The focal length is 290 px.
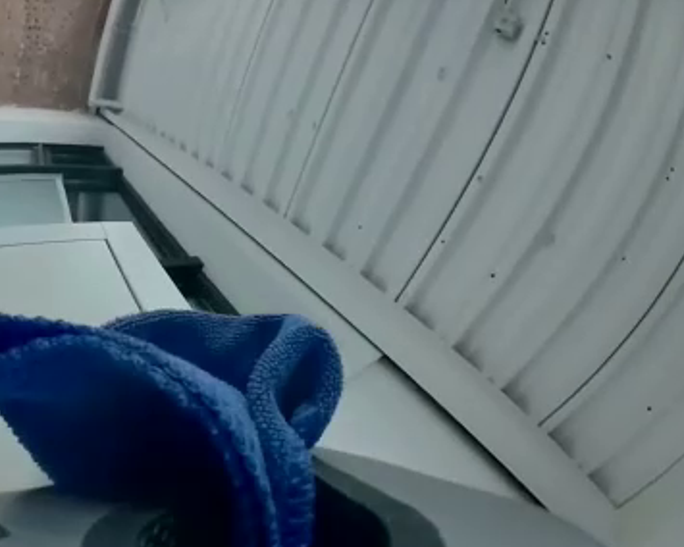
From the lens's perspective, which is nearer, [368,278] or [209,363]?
[209,363]

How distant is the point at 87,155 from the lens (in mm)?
2412

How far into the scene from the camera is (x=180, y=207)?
162.9 centimetres

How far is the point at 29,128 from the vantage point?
6.401 ft

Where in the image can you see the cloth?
(185, 411)

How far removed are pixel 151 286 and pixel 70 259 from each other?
61mm

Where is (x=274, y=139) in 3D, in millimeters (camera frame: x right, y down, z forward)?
(-349, -753, 1527)

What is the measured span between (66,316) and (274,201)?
5.025 ft

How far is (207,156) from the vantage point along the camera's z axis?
1.888 metres

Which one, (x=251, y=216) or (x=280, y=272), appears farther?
(x=251, y=216)

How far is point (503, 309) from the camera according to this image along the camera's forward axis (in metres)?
1.017

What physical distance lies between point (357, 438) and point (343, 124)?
4.124 ft

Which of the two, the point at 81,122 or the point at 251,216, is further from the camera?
the point at 81,122

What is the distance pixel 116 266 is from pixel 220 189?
1.679 m

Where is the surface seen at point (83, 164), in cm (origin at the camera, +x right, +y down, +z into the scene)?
(-251.9, -119.1, 214.0)

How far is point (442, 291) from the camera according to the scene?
44.73 inches

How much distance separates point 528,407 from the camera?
0.964 meters

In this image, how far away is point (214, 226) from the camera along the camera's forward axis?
1.415 m
